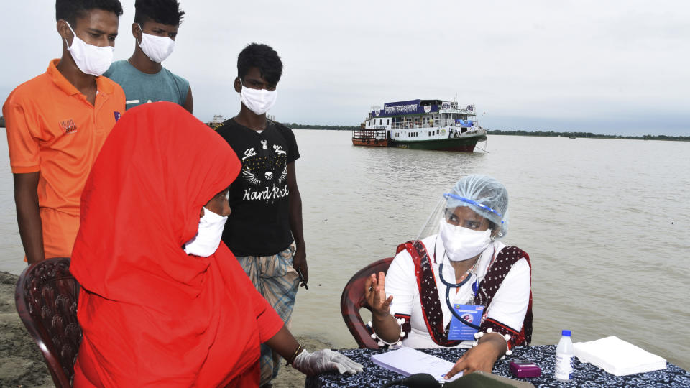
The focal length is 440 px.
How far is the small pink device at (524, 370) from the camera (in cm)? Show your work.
Edge pixels: (509, 368), (541, 370)
Actual span ~ 11.8 cm
Span in pixels = sqrt((541 - 509)**2 + (370 - 368)**2) = 32 px
Distance = focal length * actual span / span in pixels = 440 * 11.8 / 32 = 162.2 cm
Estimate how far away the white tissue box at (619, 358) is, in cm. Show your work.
Edge pixels: (572, 346), (666, 367)
Actual span ~ 37.4 cm
Span in pixels = sqrt((666 - 572)**2 + (367 - 346)**2) = 96 px
Distance = focal length * actual span / span in pixels = 440 * 37.4 / 96 = 171.4 cm
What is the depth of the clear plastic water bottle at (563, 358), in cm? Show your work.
Edge pixels: (566, 329), (562, 381)
Actual span ~ 18.8 cm
Span in pixels = sqrt((566 - 562)**2 + (381 - 329)**2) = 52 px
Distance = focal length * actual span / span in pixels = 440 * 18.8 / 52 = 159.1 cm
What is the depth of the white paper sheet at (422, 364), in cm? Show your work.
Edge pixels: (376, 354), (454, 379)
Actual span ~ 30.9 cm
Span in pixels = sqrt((454 - 376)**2 + (379 - 354)**2) = 82 px
Distance = focal length * actual span / span in pixels = 440 * 30.9 / 82 = 165.8 cm
